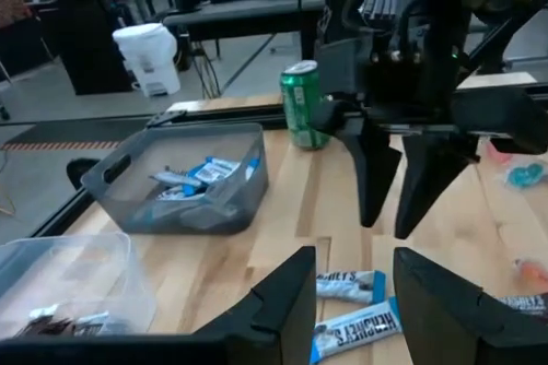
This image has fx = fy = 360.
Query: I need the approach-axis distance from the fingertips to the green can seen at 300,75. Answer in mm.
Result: 420 mm
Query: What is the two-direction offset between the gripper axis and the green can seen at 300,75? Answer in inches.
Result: left: 1.7 in, then up: 2.0 in
